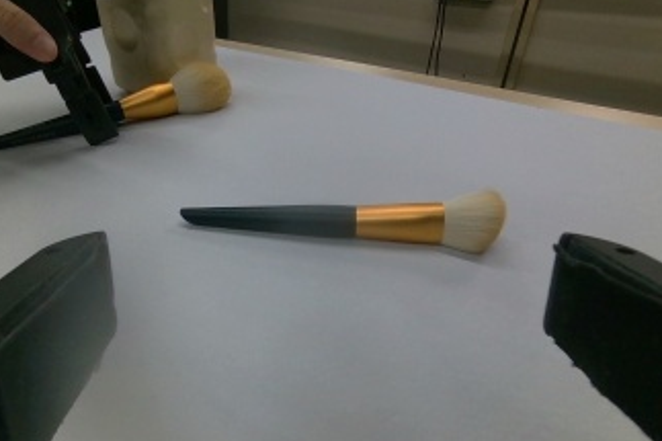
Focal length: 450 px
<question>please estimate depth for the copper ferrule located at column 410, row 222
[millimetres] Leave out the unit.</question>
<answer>235</answer>
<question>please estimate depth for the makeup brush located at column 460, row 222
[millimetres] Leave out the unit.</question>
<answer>228</answer>
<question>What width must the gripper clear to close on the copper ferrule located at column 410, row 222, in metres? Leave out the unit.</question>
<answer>0.019</answer>
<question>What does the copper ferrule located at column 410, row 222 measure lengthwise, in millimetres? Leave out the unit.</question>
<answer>44</answer>
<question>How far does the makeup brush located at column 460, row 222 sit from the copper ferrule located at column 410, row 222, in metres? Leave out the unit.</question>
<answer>0.024</answer>
